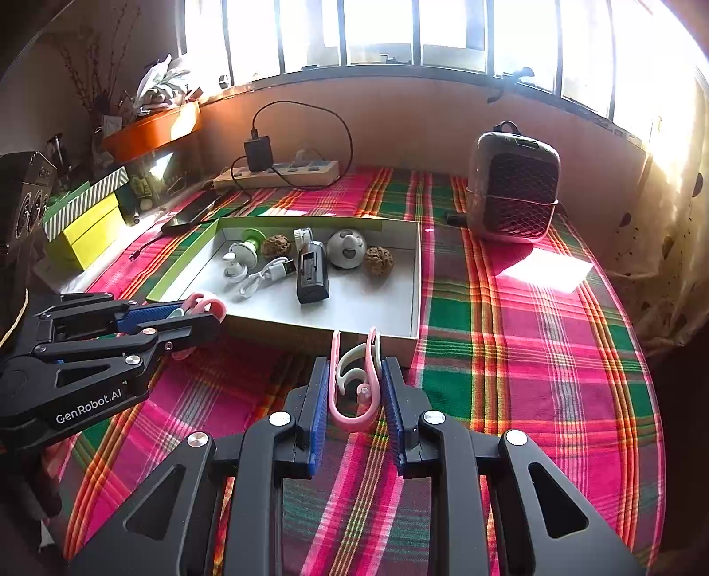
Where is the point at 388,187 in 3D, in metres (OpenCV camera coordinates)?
(0.057, -0.169, 0.436)

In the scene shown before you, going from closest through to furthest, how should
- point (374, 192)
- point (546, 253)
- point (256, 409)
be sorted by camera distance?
point (256, 409), point (546, 253), point (374, 192)

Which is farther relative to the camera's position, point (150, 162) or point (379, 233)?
point (150, 162)

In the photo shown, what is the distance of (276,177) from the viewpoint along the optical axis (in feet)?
1.500

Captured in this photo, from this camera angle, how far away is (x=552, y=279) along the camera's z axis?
0.829 ft

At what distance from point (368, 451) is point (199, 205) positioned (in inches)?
18.30

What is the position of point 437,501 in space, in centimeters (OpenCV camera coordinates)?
(2.0, 5.1, 4.8)

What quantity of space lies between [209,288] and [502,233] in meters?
0.336

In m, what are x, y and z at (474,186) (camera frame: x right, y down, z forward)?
(0.136, -0.116, 0.276)

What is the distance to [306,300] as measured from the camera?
0.236m

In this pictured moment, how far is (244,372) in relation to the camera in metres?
0.190

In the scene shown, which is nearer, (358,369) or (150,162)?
(358,369)

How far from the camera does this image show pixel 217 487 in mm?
56

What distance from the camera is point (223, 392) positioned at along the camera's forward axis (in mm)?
176

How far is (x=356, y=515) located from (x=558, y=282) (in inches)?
11.84

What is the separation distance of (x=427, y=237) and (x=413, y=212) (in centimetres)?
6.8

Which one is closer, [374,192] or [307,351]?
[307,351]

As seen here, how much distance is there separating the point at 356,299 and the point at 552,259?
0.258m

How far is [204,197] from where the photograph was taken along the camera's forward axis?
0.453m

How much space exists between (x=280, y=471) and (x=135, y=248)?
0.472m

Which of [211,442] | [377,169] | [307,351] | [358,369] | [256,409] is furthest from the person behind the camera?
[377,169]

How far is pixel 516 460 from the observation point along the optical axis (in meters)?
0.053

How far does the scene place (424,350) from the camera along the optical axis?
19.8cm
